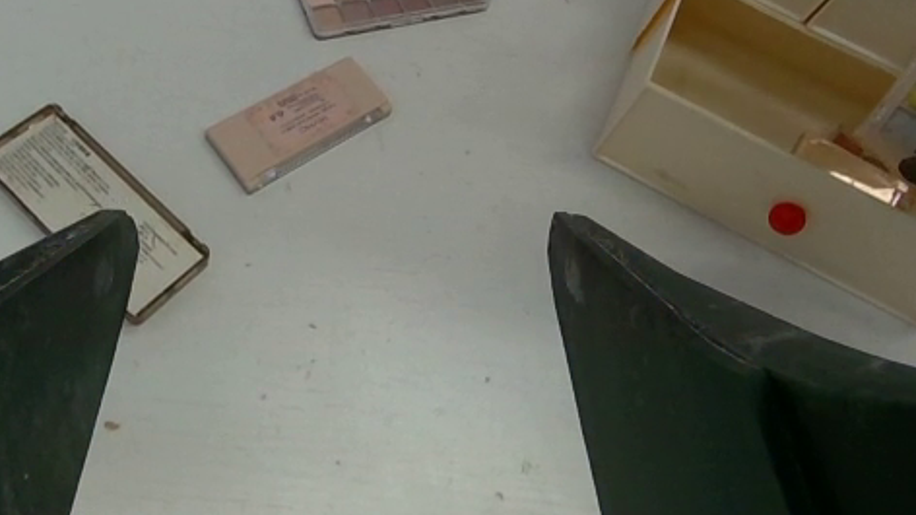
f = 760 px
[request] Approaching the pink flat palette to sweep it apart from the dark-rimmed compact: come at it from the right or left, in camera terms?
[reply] left
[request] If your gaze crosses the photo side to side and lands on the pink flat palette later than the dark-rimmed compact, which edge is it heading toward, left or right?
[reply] right
